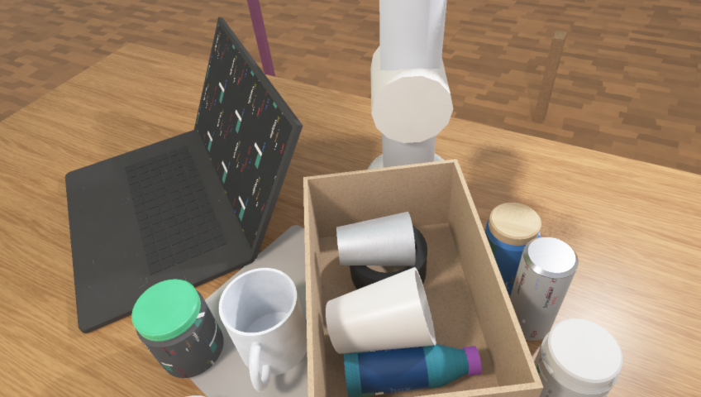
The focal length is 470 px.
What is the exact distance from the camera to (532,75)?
7.910ft

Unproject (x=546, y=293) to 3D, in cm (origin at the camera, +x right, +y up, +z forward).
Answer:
(20.1, -9.7, 48.4)

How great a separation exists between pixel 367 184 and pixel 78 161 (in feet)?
1.907

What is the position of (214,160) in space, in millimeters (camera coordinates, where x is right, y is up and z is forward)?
(-228, 63, 795)

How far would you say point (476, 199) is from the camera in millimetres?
725

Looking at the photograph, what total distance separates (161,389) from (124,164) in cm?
43.9

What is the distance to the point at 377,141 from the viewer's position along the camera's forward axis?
0.845 m

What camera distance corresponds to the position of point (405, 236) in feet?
1.798

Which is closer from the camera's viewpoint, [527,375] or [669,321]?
[527,375]

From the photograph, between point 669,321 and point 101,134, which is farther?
point 101,134

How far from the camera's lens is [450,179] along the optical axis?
0.631 m

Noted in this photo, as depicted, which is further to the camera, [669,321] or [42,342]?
[42,342]

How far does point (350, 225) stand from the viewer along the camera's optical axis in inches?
22.49

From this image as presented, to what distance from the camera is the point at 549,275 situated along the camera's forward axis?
466 mm

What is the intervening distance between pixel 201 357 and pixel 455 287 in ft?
1.056

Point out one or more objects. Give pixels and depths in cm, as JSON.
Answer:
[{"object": "jar", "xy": [578, 360], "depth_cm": 42.0}, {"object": "cup", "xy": [378, 241], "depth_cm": 55.1}, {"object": "mug", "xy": [261, 312], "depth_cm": 60.0}, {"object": "laptop", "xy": [183, 193], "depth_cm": 76.9}]

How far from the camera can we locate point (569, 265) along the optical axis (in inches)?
18.47

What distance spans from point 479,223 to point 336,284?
0.691ft
